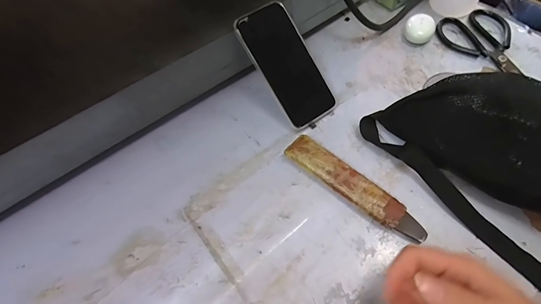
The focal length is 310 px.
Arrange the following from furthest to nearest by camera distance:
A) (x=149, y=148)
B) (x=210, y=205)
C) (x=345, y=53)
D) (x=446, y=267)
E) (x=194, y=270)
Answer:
(x=345, y=53) → (x=149, y=148) → (x=210, y=205) → (x=194, y=270) → (x=446, y=267)

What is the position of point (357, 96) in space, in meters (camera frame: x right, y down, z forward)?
(0.129, -0.081, 0.446)

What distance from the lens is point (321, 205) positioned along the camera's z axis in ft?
1.210

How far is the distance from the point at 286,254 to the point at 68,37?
395 millimetres

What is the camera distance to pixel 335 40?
0.511m

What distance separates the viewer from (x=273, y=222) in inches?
14.37

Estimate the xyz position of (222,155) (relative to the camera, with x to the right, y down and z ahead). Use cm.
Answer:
(-6.2, 0.4, 42.0)

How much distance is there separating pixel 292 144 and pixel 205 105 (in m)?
0.152

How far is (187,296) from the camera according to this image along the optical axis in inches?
13.35

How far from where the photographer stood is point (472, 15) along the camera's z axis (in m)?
0.495

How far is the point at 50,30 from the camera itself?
42.8 cm

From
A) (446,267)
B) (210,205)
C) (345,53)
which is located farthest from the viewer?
(345,53)

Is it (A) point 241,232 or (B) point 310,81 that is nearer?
(A) point 241,232

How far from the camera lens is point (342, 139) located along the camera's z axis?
41.4cm

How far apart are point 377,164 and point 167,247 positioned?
0.892ft

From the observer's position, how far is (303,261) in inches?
13.32

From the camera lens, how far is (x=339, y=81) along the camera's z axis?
464 mm

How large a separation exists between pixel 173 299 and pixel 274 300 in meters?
0.107

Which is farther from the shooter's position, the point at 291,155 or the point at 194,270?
the point at 291,155

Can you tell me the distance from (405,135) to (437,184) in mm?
73

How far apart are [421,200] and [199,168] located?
28.1cm

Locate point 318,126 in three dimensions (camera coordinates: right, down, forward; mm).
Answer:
(68, -35, 428)
